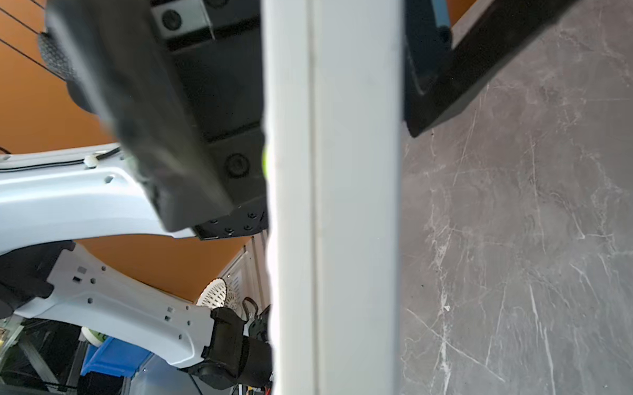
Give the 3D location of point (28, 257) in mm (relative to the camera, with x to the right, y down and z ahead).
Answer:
(-256, 51, 335)

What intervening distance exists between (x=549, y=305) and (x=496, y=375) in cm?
8.1

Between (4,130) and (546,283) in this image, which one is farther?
(4,130)

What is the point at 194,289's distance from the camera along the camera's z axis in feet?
2.800

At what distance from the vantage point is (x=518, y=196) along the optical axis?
0.395m

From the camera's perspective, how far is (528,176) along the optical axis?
39.8 centimetres

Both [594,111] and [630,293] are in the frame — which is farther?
[594,111]

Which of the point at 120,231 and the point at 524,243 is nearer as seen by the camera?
the point at 120,231

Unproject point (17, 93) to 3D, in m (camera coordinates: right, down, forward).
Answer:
(-0.454, -0.147, 0.578)

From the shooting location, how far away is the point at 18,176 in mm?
271

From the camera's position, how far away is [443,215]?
46.0cm

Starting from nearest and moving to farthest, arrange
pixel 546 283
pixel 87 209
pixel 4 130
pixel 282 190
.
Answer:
pixel 282 190, pixel 87 209, pixel 546 283, pixel 4 130

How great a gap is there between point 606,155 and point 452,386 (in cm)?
27.5

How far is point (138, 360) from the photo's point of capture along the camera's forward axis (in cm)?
89.8

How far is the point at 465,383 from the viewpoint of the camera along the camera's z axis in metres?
0.345

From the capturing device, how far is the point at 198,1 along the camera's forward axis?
11.5cm

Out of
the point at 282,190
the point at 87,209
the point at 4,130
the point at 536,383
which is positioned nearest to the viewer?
the point at 282,190

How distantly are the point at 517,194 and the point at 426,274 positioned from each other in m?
0.141

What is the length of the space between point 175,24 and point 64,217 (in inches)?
8.54

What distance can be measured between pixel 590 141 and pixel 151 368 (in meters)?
0.970

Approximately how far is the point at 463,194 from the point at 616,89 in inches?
7.60

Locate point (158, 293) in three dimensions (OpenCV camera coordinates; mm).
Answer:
(-190, 109, 442)

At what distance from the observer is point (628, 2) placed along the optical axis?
0.407 m
